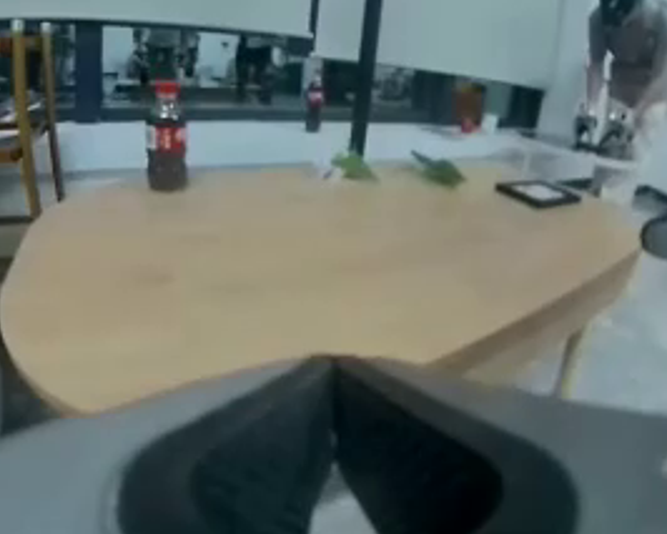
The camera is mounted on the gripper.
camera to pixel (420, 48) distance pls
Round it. approx. 151 centimetres
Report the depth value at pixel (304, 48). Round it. approx. 131 centimetres
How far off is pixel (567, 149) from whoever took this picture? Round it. approx. 135 centimetres
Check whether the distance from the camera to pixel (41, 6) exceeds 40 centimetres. yes
